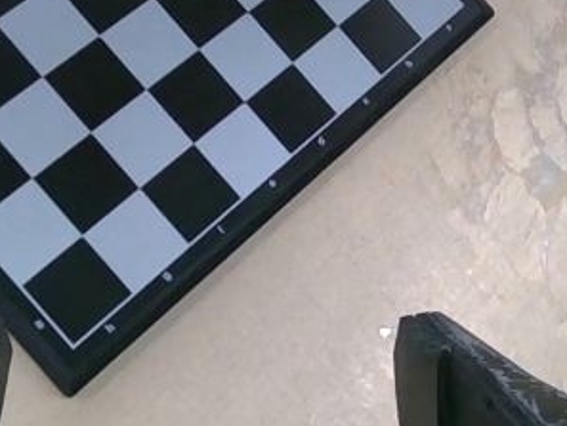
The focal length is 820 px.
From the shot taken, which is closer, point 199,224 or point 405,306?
point 199,224

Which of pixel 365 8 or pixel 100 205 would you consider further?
pixel 365 8

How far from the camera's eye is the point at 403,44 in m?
0.40

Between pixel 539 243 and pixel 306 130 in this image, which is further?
pixel 539 243

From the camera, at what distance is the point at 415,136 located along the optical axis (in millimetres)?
413

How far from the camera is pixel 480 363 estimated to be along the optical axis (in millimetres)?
117

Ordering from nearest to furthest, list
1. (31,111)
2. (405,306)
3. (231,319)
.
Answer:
(31,111) < (231,319) < (405,306)

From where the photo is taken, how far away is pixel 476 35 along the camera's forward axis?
0.44 metres

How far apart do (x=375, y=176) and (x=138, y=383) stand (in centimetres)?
14.9

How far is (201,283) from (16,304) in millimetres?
81

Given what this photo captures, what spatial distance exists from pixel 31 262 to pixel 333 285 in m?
0.14

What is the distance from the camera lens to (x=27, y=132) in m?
0.34

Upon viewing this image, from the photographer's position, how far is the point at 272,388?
1.196ft

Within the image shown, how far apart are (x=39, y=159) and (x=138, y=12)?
81mm

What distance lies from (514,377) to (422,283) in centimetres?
28.8

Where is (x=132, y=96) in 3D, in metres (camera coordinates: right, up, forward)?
(-0.066, 0.051, 0.355)

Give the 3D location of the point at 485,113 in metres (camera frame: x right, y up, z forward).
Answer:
(0.104, 0.052, 0.428)

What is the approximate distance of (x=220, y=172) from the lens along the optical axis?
36.0 centimetres

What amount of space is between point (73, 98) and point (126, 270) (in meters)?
0.08

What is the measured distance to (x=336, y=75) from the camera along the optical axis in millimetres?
388

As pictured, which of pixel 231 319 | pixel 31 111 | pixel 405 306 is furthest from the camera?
pixel 405 306

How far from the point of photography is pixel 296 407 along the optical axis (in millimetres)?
366

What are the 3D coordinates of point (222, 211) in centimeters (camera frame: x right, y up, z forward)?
(-2.7, 0.1, 35.7)
